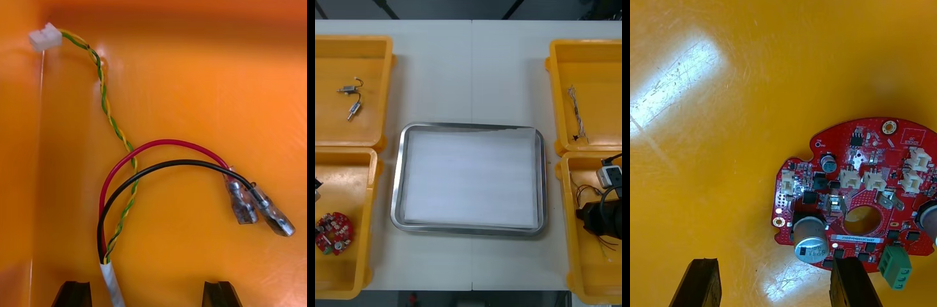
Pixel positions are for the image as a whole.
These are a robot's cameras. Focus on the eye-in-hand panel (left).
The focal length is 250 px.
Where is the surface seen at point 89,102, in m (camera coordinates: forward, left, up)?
(0.099, 0.025, 0.020)

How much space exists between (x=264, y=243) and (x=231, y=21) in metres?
0.082

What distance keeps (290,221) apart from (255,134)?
1.38 inches

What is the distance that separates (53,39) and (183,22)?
0.045 m

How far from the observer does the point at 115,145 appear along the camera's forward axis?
0.099 meters

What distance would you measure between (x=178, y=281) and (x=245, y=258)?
2.8 centimetres

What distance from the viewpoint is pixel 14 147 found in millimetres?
92

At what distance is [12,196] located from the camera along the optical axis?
0.308 feet

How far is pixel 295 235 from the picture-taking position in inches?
3.66

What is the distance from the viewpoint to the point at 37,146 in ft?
0.339

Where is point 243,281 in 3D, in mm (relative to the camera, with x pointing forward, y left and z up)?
(97, -35, -51)

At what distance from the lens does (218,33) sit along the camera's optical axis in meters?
0.091

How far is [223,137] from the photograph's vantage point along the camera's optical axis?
9.3 cm

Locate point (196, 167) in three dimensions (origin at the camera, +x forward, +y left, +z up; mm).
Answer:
(96, -16, -6)

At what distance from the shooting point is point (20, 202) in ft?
0.325

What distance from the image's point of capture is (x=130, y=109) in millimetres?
97

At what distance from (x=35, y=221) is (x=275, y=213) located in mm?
97

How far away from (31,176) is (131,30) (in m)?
0.070
